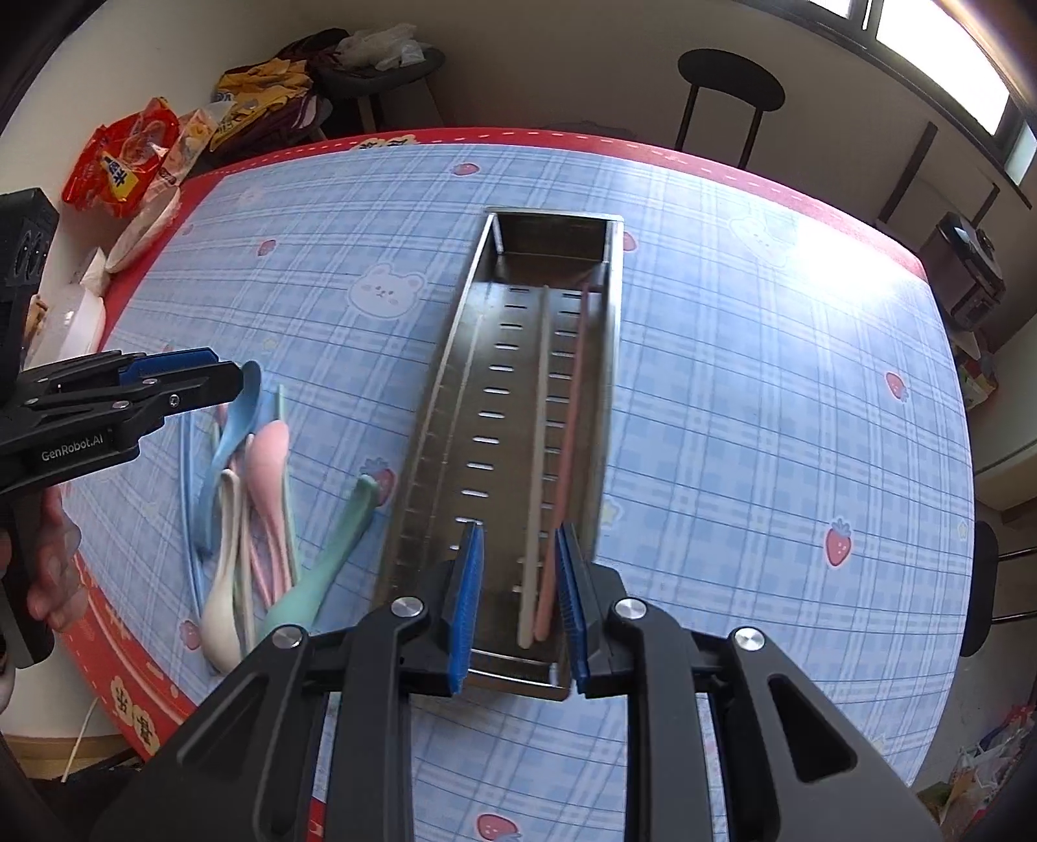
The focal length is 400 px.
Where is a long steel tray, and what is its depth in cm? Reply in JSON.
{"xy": [448, 396], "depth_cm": 22.6}
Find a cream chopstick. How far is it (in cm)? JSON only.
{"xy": [536, 454], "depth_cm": 22.7}
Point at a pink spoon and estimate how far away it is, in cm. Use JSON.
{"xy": [269, 454], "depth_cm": 22.3}
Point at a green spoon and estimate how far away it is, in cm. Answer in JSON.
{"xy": [331, 557], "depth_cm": 21.1}
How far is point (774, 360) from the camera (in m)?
0.235
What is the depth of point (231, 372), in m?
0.145
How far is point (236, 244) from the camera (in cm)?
34.9
